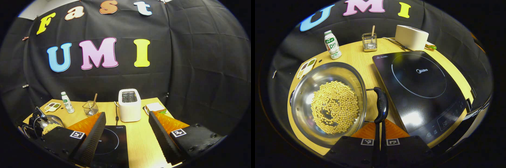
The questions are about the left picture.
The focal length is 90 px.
How wide must the gripper open to fit around the toaster at pixel (130, 105)? [metres]

About 0.114 meters

How far does the toaster at pixel (130, 105) lie from the point of view of this shot? [metres]

About 0.404 meters

What's the distance between the toaster at pixel (130, 105) and the sandwich at pixel (155, 107)? [metres]

About 0.199 meters

How far from the camera would you say the sandwich at pixel (155, 107) is? [metres]

About 0.492 meters

